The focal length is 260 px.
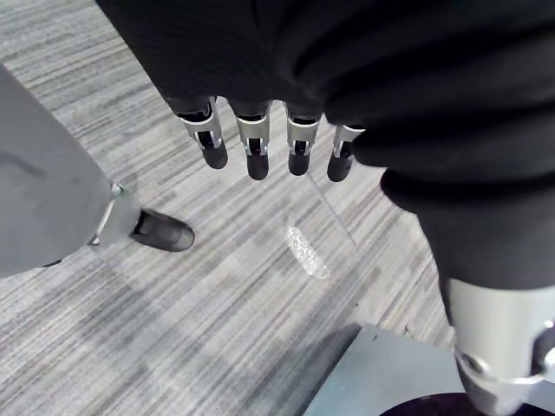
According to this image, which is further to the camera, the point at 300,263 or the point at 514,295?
the point at 300,263

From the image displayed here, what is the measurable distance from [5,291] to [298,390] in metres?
0.574

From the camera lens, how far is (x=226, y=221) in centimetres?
55.5

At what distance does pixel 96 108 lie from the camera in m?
0.486

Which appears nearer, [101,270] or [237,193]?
[101,270]

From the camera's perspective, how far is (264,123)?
137mm

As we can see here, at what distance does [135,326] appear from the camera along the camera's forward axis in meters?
0.479

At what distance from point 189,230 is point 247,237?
0.121 m

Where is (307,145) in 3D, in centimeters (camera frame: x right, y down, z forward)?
(1.3, -4.2, 15.3)

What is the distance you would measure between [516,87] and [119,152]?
0.578m

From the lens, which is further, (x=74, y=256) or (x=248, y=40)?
(x=74, y=256)

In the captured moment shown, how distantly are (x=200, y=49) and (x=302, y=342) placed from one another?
621mm

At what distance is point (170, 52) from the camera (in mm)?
68

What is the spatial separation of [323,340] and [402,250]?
0.333 m

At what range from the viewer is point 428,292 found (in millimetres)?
764

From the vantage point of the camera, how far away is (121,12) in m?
0.057

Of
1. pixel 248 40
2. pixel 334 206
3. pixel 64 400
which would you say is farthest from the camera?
pixel 334 206

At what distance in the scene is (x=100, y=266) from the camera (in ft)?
1.530

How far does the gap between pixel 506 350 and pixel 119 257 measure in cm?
54.4

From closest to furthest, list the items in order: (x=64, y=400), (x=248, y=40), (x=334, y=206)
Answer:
(x=248, y=40) < (x=64, y=400) < (x=334, y=206)

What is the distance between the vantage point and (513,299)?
67mm

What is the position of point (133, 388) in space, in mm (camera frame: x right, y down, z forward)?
(-274, 312, 470)

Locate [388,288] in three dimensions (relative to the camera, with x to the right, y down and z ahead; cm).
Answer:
(28.0, 19.4, 70.3)
